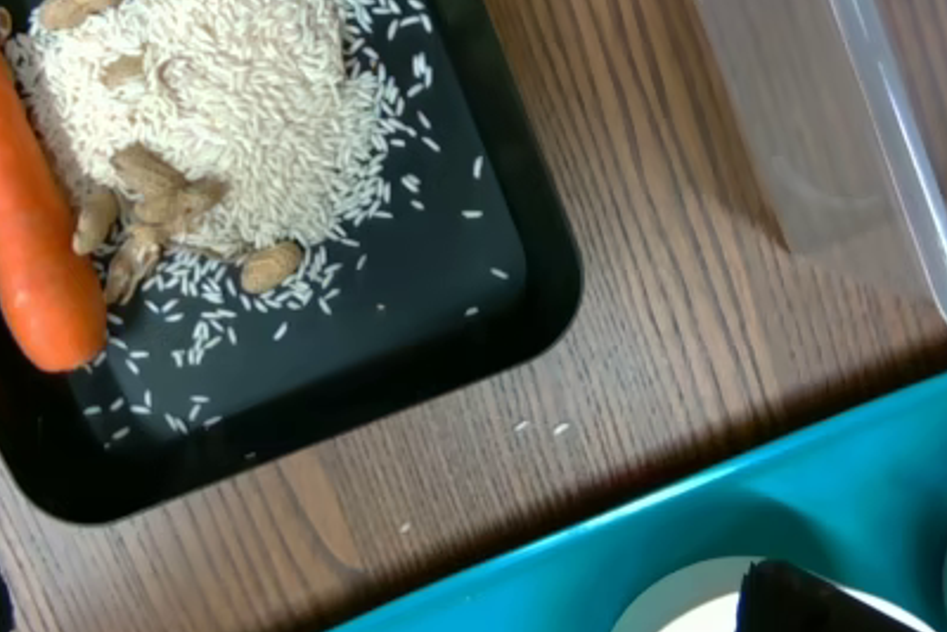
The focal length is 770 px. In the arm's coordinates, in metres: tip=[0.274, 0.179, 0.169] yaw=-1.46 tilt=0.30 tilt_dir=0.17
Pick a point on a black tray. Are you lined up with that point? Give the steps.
Black tray: pixel (363, 363)
Where the gripper would land: (381, 338)
Gap right in the picture ≈ -0.006 m
Gap up in the picture ≈ -0.008 m
Picture right, in the arm's axes = (cos(yaw), sin(yaw)) = (cos(-1.46), sin(-1.46)) = (0.111, -0.994)
Picture up, in the arm's axes = (-sin(yaw), cos(yaw)) = (0.994, 0.111)
Move = gap right × picture right + gap up × picture up = -0.006 × (0.111, -0.994) + (-0.008) × (0.994, 0.111) = (-0.009, 0.005) m
Target = tip + move = (0.274, 0.179) + (-0.009, 0.005) = (0.265, 0.184) m
Distance to move = √((-0.009)² + 0.005²) = 0.010 m
Lined up (within 0.02 m)? 0.010 < 0.02, so yes
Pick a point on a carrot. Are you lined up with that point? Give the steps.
Carrot: pixel (48, 289)
Where the gripper would land: (381, 338)
Gap right in the picture ≈ -0.104 m
Gap up in the picture ≈ 0.019 m
Picture right, in the arm's axes = (cos(yaw), sin(yaw)) = (cos(-1.46), sin(-1.46)) = (0.111, -0.994)
Picture up, in the arm's axes = (-sin(yaw), cos(yaw)) = (0.994, 0.111)
Move = gap right × picture right + gap up × picture up = -0.104 × (0.111, -0.994) + 0.019 × (0.994, 0.111) = (0.007, 0.105) m
Target = tip + move = (0.274, 0.179) + (0.007, 0.105) = (0.281, 0.284) m
Distance to move = √(0.007² + 0.105²) = 0.105 m
Lined up (within 0.02 m)? 0.105 ≥ 0.02, so no
